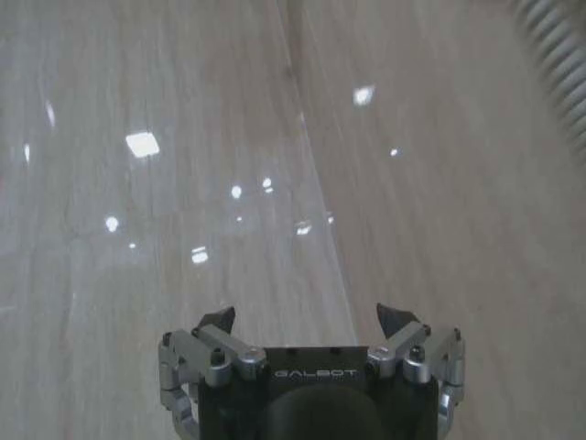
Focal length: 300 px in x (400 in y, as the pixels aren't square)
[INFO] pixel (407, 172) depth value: 454mm.
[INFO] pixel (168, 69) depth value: 974mm.
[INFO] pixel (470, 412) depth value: 386mm.
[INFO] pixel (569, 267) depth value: 239mm.
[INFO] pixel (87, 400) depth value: 680mm.
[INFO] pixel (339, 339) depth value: 758mm.
